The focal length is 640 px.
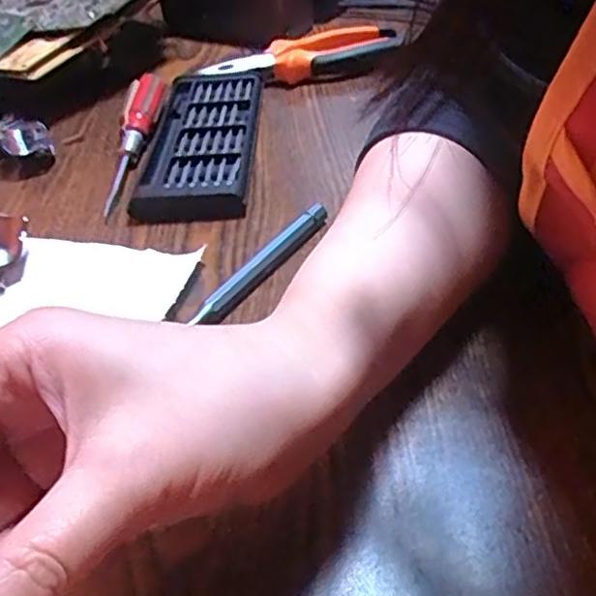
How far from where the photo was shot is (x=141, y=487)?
0.477 feet

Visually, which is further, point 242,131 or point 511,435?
point 242,131

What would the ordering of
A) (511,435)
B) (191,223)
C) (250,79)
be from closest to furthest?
(511,435), (191,223), (250,79)

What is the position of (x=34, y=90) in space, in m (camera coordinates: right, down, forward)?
(-0.194, -0.153, 0.480)

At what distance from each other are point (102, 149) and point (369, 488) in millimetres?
324

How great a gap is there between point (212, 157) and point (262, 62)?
0.424 feet

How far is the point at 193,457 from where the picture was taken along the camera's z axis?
152mm

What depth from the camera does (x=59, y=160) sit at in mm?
427

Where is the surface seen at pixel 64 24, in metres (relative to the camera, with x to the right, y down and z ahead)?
(-0.169, -0.198, 0.470)

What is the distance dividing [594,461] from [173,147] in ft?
0.974

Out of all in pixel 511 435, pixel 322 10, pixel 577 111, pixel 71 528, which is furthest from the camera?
pixel 322 10

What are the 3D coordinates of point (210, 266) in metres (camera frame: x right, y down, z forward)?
(-0.044, -0.016, 0.328)

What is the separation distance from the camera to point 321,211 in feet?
1.133

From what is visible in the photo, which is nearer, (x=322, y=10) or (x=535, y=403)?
(x=535, y=403)

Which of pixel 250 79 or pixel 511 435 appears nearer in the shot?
pixel 511 435

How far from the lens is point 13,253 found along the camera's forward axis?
347 millimetres

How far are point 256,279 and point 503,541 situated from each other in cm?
16.4

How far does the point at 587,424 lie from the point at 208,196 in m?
0.223

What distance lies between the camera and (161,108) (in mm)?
445

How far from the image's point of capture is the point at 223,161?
38.3 cm

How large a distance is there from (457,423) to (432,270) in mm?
59

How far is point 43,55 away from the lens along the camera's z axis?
1.497 ft

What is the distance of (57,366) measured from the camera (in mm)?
160
